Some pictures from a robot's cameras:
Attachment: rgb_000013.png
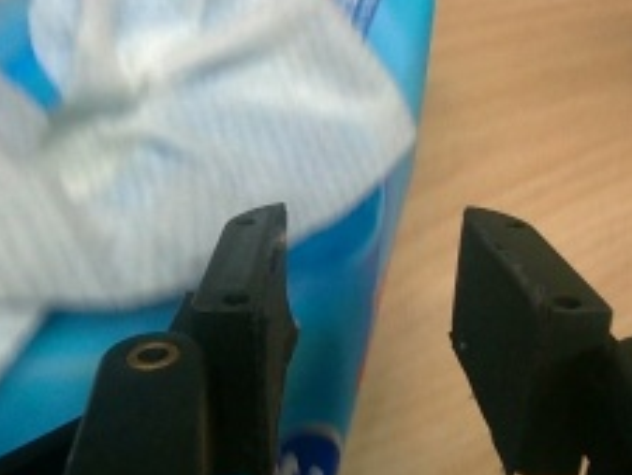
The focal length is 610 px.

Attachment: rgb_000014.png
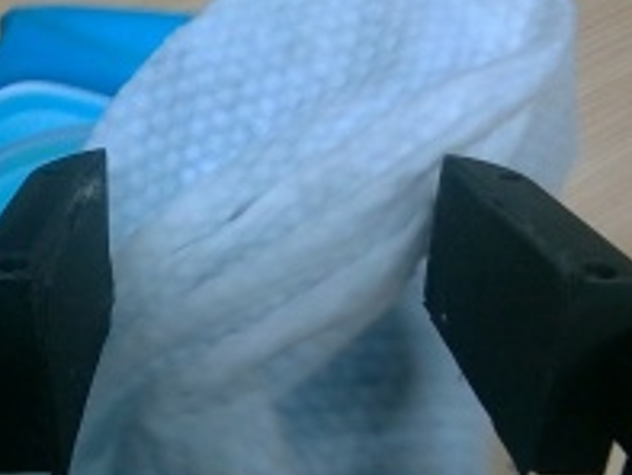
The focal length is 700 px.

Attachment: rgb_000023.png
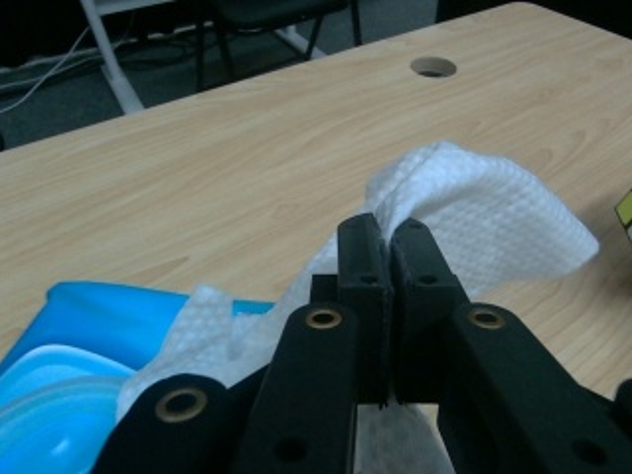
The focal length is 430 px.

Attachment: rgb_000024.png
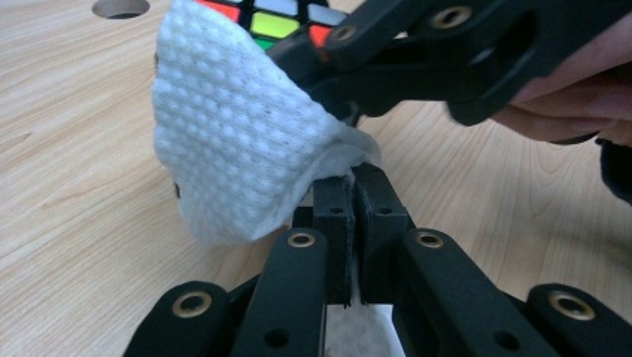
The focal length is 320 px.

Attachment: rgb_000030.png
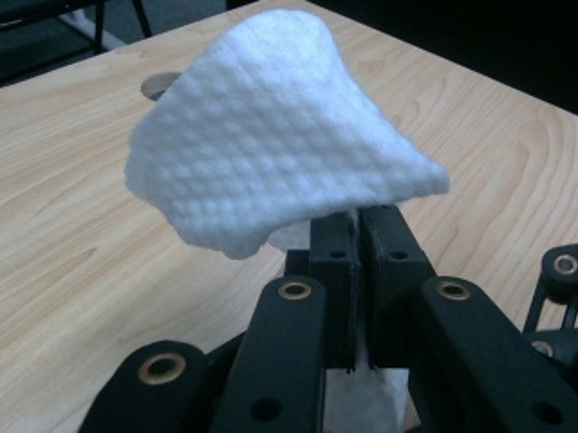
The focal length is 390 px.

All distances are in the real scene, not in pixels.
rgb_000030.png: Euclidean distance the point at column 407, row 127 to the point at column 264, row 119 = 26 cm
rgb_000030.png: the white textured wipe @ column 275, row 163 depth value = 10 cm
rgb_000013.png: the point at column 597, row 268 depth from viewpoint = 20 cm
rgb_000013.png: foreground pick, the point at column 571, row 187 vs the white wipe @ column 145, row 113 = the white wipe @ column 145, row 113
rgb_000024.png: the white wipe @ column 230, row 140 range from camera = 9 cm
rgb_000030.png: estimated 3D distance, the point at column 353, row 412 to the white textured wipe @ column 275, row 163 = 6 cm
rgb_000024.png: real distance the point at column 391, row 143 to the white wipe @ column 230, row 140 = 16 cm
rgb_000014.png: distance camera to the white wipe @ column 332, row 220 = 11 cm
